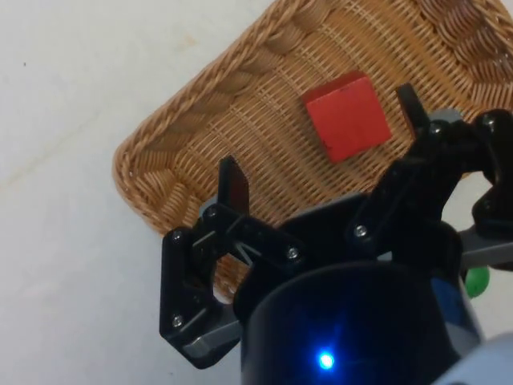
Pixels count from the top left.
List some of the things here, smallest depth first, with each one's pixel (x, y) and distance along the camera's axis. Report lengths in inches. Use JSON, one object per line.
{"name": "red cube", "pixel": [349, 118], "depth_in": 14.2}
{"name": "brown wicker basket", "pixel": [245, 105], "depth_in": 16.1}
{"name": "green round object", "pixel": [477, 280], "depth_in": 17.2}

